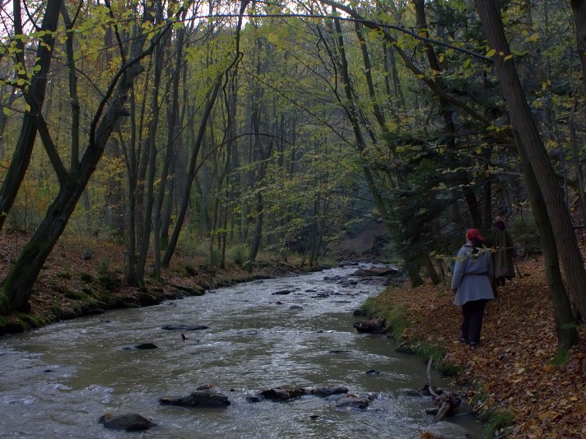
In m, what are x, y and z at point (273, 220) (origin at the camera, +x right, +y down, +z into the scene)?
(-1.41, 0.09, 40.61)

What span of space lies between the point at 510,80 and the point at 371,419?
4154mm

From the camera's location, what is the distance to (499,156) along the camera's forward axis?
12415 mm

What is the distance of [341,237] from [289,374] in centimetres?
4772

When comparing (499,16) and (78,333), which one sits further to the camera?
(78,333)

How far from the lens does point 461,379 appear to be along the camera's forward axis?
25.7 feet

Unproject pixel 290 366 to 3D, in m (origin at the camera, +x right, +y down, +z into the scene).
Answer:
(-0.05, 2.47, 9.35)

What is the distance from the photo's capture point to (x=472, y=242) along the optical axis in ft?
30.1

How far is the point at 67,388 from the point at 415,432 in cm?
480

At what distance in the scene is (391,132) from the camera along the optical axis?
1092 centimetres

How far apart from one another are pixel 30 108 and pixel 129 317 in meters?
6.43

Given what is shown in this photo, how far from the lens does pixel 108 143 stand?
91.2ft

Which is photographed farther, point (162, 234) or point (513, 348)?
point (162, 234)

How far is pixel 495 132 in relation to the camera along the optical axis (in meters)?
8.57

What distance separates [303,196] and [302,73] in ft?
45.4

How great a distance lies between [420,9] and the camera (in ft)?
39.4

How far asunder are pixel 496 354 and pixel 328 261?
3935cm

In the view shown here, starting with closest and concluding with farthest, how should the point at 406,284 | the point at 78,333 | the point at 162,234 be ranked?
1. the point at 78,333
2. the point at 406,284
3. the point at 162,234

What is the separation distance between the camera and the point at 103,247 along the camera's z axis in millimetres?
24005

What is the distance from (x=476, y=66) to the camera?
32.2ft

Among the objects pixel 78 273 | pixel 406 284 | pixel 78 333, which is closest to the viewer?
pixel 78 333

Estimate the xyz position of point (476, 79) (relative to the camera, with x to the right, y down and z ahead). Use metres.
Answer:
(3.67, -2.80, 11.07)

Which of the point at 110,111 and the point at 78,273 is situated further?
the point at 78,273
